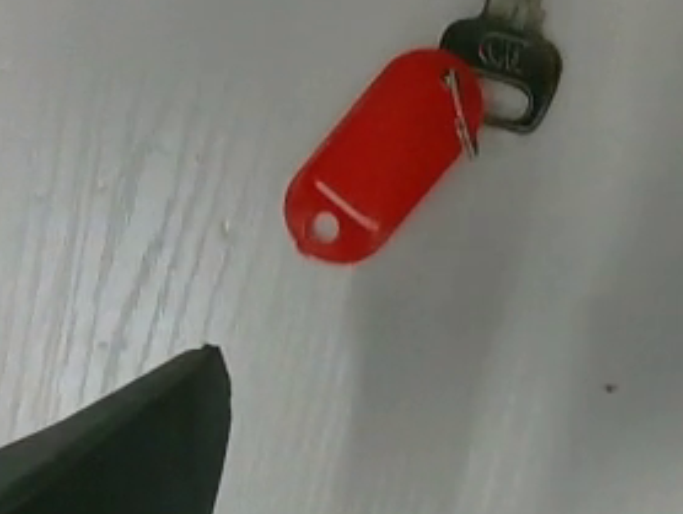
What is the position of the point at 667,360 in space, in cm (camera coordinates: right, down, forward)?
(6.6, 2.1, 18.9)

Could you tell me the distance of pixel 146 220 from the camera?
201mm

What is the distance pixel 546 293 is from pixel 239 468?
2.86 inches

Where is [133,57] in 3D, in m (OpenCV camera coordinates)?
(-0.040, -0.039, 0.198)

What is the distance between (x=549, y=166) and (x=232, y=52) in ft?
0.218

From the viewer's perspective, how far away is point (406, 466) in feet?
0.651

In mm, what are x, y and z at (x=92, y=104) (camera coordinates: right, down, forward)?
(-48, -30, 200)

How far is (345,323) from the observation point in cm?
19.7

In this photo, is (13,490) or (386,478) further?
(386,478)

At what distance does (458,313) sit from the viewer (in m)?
0.194

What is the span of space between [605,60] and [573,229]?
34 mm

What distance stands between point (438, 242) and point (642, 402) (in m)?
0.053

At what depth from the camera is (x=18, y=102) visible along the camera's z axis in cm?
20.2

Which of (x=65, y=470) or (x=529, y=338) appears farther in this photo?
(x=529, y=338)

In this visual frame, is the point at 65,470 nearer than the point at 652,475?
Yes

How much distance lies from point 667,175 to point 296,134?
7.5cm

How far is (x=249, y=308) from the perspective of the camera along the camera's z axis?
200 millimetres

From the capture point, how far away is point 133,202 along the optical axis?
201 mm

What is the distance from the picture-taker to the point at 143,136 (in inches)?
7.84

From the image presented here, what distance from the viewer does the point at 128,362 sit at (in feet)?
0.670

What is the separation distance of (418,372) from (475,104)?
55 mm
